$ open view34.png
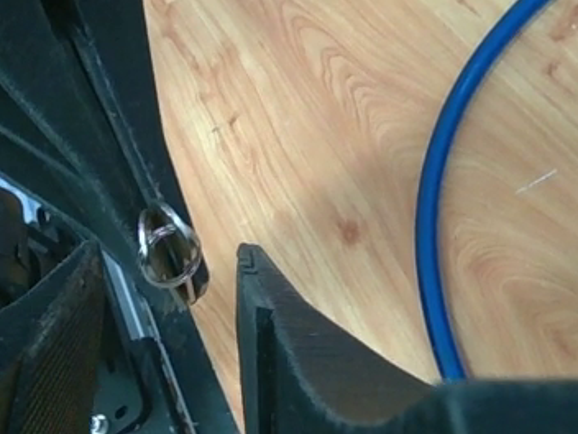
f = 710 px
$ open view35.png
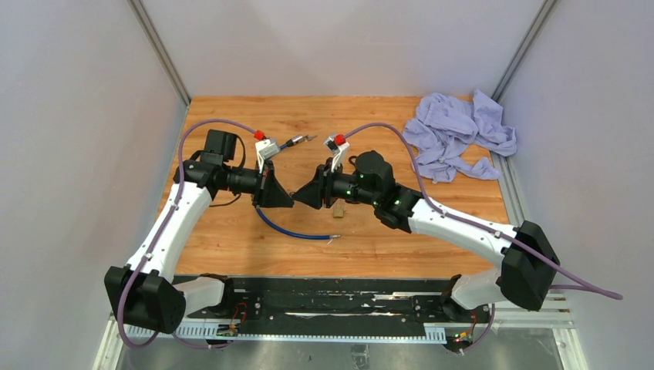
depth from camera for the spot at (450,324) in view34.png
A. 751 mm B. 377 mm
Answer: B.
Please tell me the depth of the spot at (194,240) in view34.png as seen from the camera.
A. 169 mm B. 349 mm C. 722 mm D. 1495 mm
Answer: A.
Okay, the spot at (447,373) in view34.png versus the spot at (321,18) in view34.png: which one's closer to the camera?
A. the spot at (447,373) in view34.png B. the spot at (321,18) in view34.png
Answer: A.
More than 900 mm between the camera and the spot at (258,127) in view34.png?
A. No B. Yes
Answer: A.
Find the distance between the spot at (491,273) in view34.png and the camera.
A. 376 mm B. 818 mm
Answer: A.
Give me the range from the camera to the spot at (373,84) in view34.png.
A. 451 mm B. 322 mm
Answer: A.
